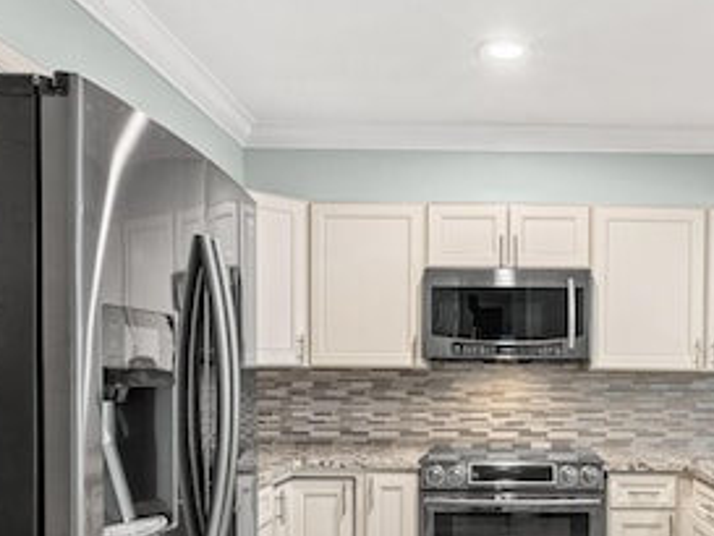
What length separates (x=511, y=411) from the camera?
4.37 metres

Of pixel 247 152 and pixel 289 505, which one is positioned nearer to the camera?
pixel 289 505

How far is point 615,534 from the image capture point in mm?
3600

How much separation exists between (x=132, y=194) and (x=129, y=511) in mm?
581

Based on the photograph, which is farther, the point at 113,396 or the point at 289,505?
the point at 289,505

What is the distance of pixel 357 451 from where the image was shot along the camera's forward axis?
4.32 meters

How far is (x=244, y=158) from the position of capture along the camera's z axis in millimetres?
4586

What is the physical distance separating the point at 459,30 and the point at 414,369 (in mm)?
1815

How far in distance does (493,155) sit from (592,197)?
1.72ft

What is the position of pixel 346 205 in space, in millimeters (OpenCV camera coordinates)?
(-29, -283, 4283)

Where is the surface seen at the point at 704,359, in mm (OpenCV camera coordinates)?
(1633, 419, 3911)

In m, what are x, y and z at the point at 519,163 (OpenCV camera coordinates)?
(0.80, -0.51, 4.31)

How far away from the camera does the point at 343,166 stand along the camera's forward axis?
4484mm

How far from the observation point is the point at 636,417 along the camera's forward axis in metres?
4.27

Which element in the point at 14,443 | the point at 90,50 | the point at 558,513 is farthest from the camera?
the point at 558,513

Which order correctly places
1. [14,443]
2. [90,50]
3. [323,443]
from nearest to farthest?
[14,443], [90,50], [323,443]

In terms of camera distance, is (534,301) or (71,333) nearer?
(71,333)

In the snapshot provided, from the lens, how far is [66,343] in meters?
1.55

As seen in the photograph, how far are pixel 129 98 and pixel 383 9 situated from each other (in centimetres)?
91

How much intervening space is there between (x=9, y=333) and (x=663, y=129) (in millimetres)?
3361

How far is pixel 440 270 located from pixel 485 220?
0.33 m

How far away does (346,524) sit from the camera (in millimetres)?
3817

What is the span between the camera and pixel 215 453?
6.42 ft
